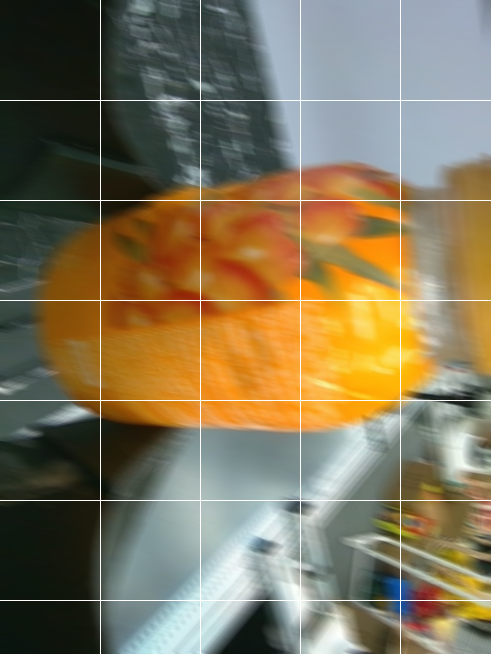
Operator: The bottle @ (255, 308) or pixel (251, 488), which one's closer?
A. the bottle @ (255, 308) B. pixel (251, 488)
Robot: A. the bottle @ (255, 308)
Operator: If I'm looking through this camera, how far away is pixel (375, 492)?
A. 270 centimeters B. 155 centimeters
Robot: A. 270 centimeters
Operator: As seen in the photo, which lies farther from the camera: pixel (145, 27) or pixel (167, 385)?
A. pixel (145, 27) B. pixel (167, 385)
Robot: A. pixel (145, 27)
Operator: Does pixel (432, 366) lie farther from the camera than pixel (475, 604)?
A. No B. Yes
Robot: A. No
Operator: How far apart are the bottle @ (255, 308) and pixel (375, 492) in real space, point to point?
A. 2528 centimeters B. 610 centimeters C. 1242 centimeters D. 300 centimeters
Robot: D. 300 centimeters
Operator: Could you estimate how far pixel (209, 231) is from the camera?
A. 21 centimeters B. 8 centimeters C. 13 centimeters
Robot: B. 8 centimeters
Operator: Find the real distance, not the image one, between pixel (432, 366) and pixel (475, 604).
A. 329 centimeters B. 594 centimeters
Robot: A. 329 centimeters
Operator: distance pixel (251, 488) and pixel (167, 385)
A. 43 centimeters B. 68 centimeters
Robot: B. 68 centimeters
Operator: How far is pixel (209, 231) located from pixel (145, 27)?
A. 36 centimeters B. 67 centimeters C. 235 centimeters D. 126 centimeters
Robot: B. 67 centimeters
